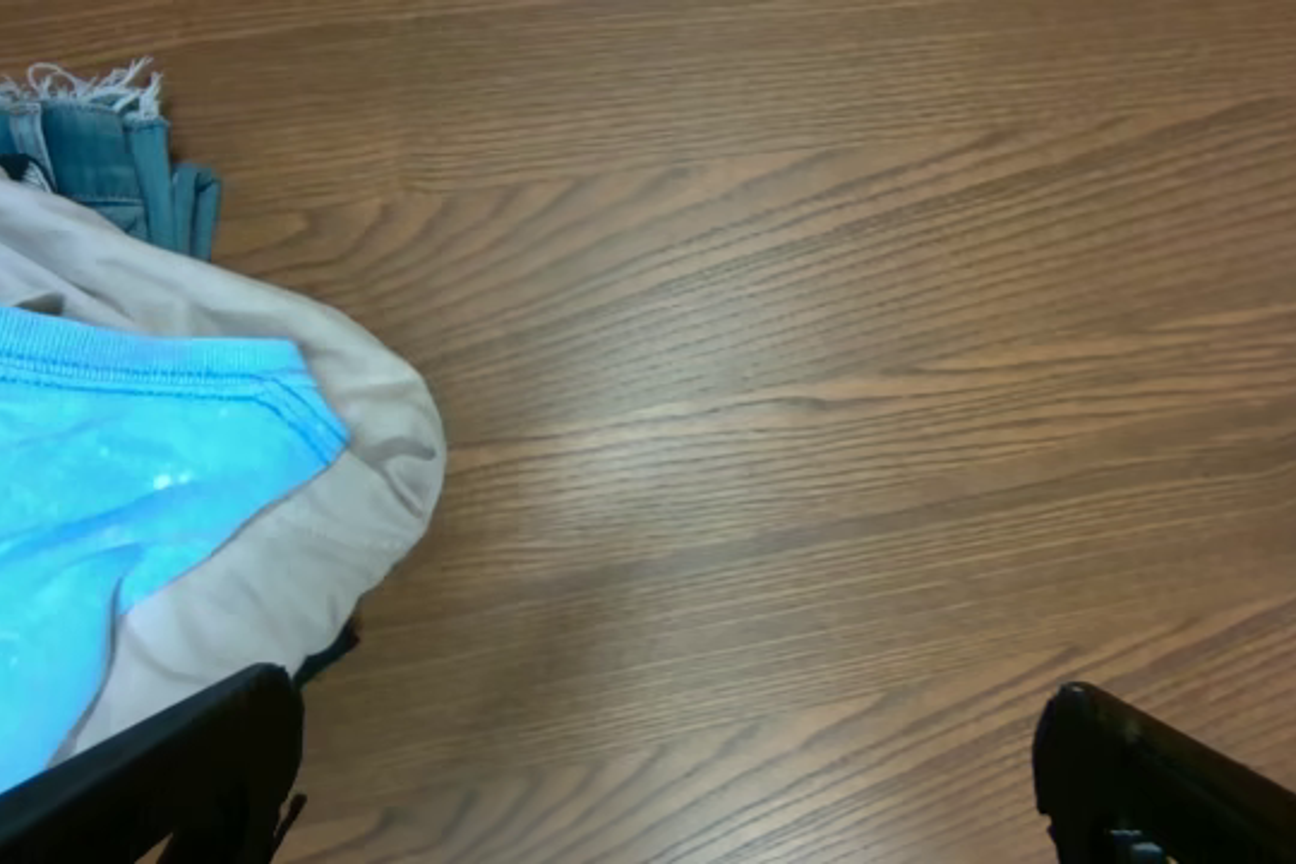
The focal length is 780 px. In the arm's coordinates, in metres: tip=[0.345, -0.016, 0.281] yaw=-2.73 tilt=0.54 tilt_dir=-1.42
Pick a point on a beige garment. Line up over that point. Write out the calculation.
Beige garment: pixel (361, 445)
Going straight down, the gripper lands at: (579, 536)
Gap right in the image ≈ -0.086 m
Gap up in the image ≈ 0.040 m
Image right, in the arm's axes = (cos(yaw), sin(yaw)) = (cos(-2.73), sin(-2.73)) = (-0.916, -0.400)
Image up, in the arm's axes = (-sin(yaw), cos(yaw)) = (0.400, -0.916)
Move = gap right × image right + gap up × image up = -0.086 × (-0.916, -0.400) + 0.040 × (0.400, -0.916) = (0.095, -0.002) m
New position = tip + move = (0.345, -0.016) + (0.095, -0.002) = (0.440, -0.018) m
Distance to move = √(0.095² + (-0.002)²) = 0.095 m
Lined up before the move (within 0.02 m)? 0.095 ≥ 0.02, so no
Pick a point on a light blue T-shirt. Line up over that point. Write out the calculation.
Light blue T-shirt: pixel (37, 541)
Going straight down, the gripper lands at: (579, 536)
Gap right in the image ≈ -0.171 m
Gap up in the image ≈ 0.007 m
Image right, in the arm's axes = (cos(yaw), sin(yaw)) = (cos(-2.73), sin(-2.73)) = (-0.916, -0.400)
Image up, in the arm's axes = (-sin(yaw), cos(yaw)) = (0.400, -0.916)
Move = gap right × image right + gap up × image up = -0.171 × (-0.916, -0.400) + 0.007 × (0.400, -0.916) = (0.159, 0.062) m
New position = tip + move = (0.345, -0.016) + (0.159, 0.062) = (0.504, 0.046) m
Distance to move = √(0.159² + 0.062²) = 0.171 m
Lined up before the move (within 0.02 m)? 0.171 ≥ 0.02, so no
